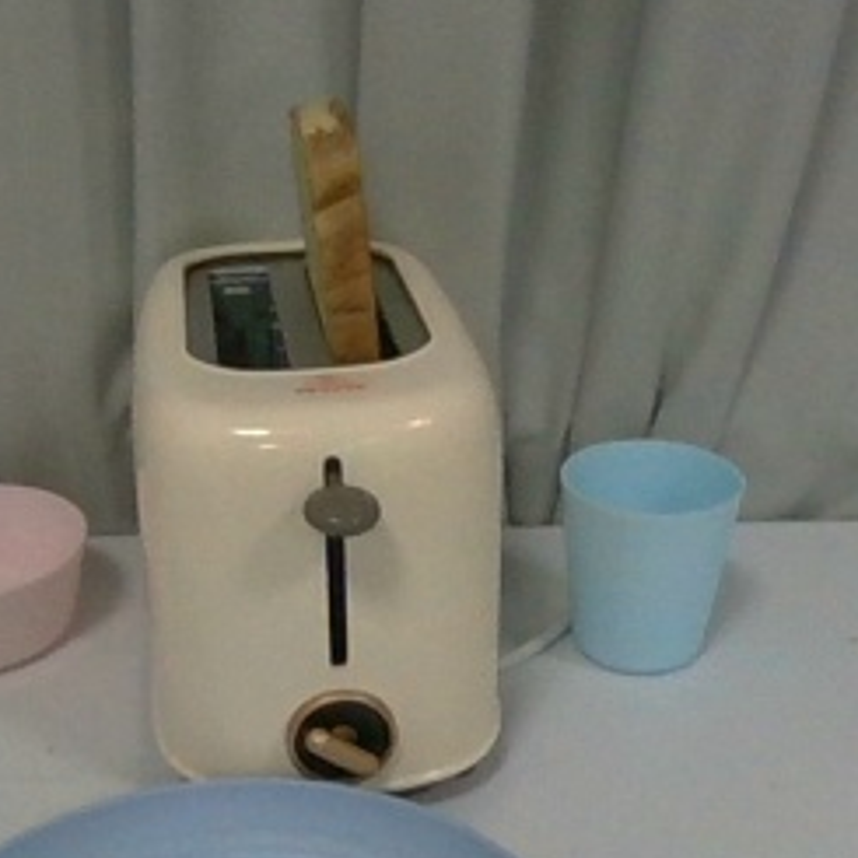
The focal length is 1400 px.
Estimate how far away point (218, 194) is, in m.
0.61
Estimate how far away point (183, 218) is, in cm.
60.7
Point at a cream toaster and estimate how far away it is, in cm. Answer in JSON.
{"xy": [316, 495], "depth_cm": 44.8}
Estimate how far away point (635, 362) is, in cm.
65.5
